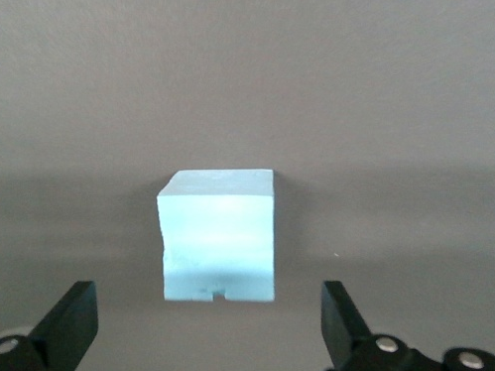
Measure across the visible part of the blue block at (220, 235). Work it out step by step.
True size ≈ 5.8 cm
Opposite edges: (163, 236), (273, 235)
Size in pixels = √((273 - 163)² + (236 - 235)²) = 110 px
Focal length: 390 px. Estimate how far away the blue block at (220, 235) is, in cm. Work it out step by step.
Depth = focal length · true size / size in pixels = 390 · 5.8 / 110 = 20.6 cm
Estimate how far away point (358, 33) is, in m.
0.235
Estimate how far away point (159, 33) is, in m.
0.241
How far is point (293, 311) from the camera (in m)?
0.274
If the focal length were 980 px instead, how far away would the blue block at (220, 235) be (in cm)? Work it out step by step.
Depth = focal length · true size / size in pixels = 980 · 5.8 / 110 = 51.7 cm
